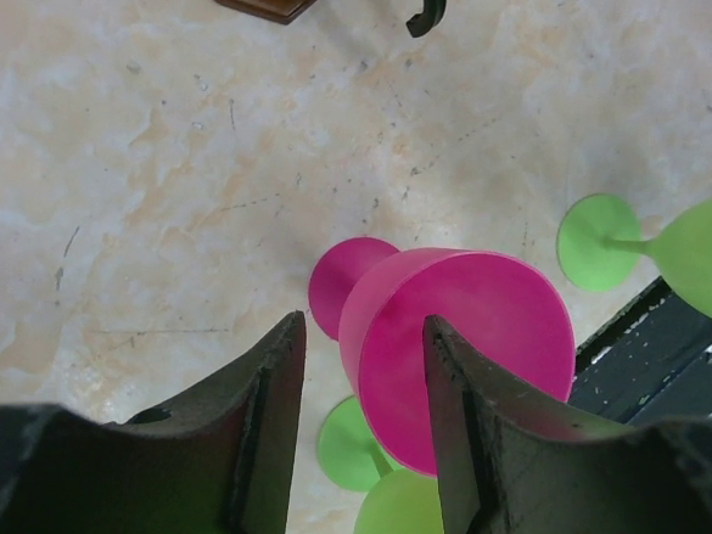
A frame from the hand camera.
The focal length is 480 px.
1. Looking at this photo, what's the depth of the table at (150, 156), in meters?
0.286
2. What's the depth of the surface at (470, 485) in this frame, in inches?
3.3
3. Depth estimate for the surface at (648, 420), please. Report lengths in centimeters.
38.6
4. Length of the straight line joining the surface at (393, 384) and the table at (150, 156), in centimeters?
20.6
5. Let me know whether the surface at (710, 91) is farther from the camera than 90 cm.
no
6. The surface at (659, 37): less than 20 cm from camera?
no
